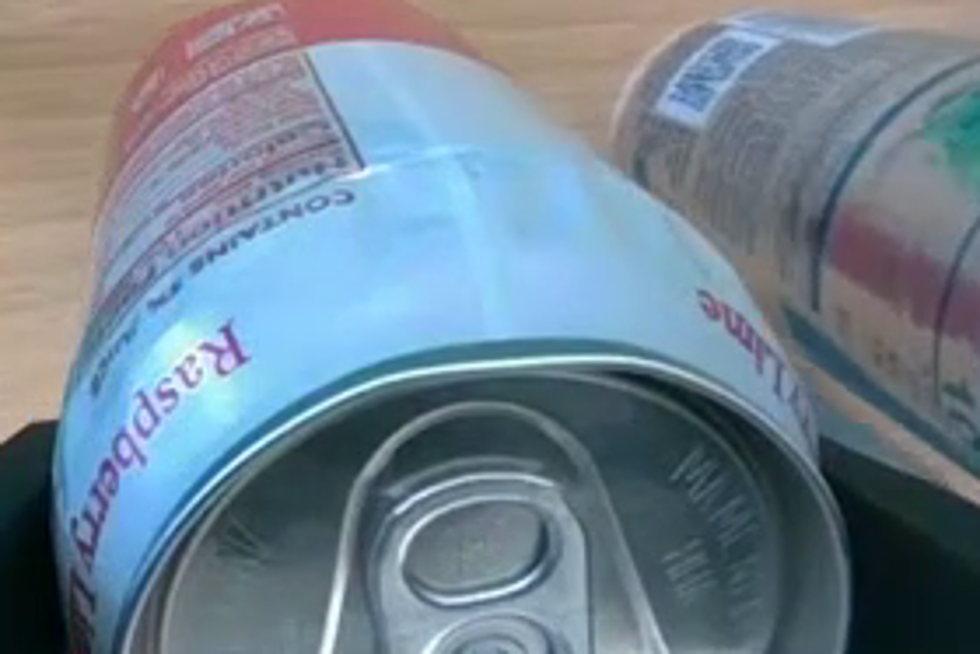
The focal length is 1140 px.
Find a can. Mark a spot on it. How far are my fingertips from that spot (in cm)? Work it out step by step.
Where the fingertips would meet: pixel (430, 478), depth ≈ 11.0 cm
Can: pixel (449, 543), depth ≈ 8.6 cm
Forward = object depth - fingertip depth = 8.6 - 11.0 = -2.4 cm
Right of the fingertips ≈ -0.1 cm
Down from the fingertips ≈ 0.1 cm
Distance = sqrt(forward^2 + right^2 + down^2) = sqrt((-2.4)^2 + (-0.1)^2 + 0.1^2) = 2.4 cm
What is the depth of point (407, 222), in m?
0.085
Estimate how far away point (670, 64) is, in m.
0.207
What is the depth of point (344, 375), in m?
0.076
